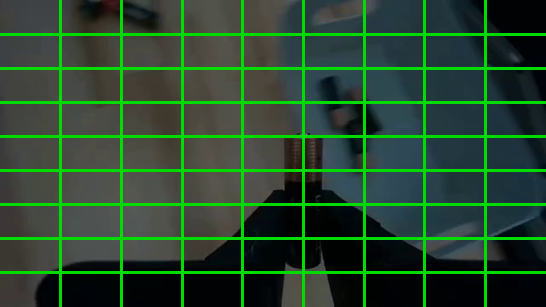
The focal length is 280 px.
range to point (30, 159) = 22.3 cm
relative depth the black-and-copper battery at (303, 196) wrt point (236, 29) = -17.3 cm
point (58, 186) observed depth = 22.2 cm
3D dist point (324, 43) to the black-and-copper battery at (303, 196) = 19.9 cm
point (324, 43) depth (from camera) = 25.3 cm
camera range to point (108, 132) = 23.5 cm
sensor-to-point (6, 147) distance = 22.3 cm
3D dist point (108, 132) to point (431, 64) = 28.2 cm
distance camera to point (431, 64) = 23.6 cm
